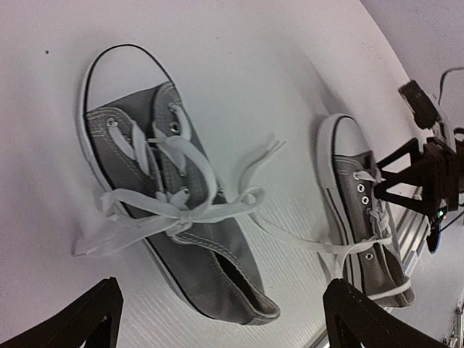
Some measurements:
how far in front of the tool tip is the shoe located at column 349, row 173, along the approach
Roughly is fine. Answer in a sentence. In the gripper's forward direction, the gap from the tips to the shoe located at column 349, row 173 measures 16 centimeters.
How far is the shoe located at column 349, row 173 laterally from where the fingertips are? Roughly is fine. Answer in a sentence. Measured sideways from the fingers, the position of the shoe located at column 349, row 173 is 13 centimeters to the right.
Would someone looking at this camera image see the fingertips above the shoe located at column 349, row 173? No.
